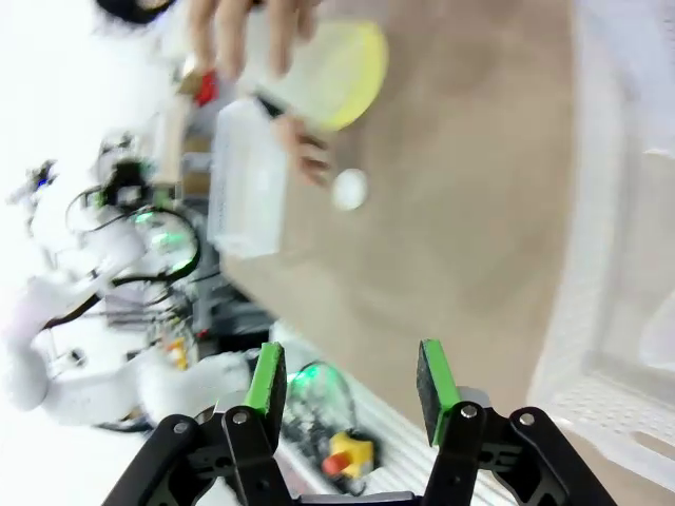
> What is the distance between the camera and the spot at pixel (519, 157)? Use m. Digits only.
0.313
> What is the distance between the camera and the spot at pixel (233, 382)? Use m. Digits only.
0.797
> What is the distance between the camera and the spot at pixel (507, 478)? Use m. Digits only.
0.092
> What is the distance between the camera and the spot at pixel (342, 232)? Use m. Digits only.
0.537
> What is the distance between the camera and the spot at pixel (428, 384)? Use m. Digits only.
0.119
